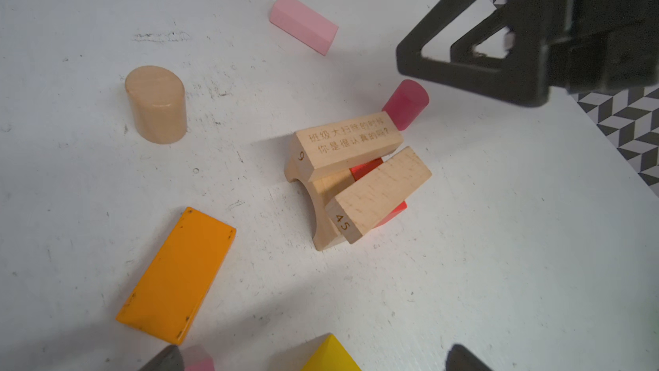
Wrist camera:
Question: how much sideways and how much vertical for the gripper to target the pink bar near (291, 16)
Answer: 1.1 centimeters left; 12.8 centimeters up

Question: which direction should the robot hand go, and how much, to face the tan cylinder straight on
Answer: 8.3 centimeters left; 7.8 centimeters up

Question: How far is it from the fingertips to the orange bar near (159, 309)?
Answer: 7.2 centimeters

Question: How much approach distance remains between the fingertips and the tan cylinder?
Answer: 9.9 centimeters

